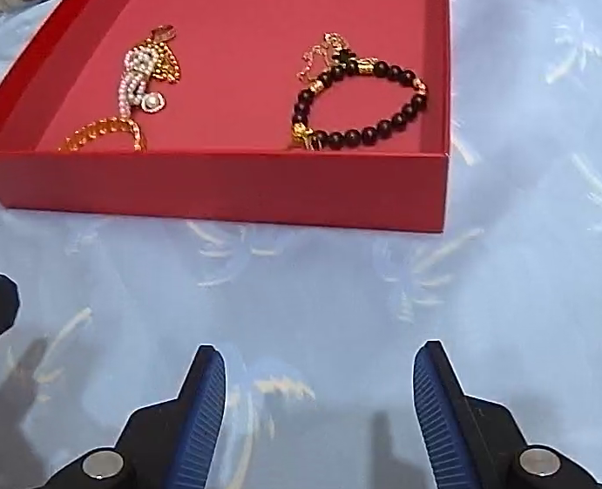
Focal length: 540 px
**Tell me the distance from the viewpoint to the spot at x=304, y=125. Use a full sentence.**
From the viewpoint of this photo, the spot at x=304, y=125 is 25.8 centimeters away.

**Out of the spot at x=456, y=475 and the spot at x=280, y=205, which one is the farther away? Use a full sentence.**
Of the spot at x=456, y=475 and the spot at x=280, y=205, the one farther from the camera is the spot at x=280, y=205.

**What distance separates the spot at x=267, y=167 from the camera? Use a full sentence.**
The spot at x=267, y=167 sits 20.1 centimeters from the camera.

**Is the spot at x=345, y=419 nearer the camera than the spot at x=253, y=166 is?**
Yes.

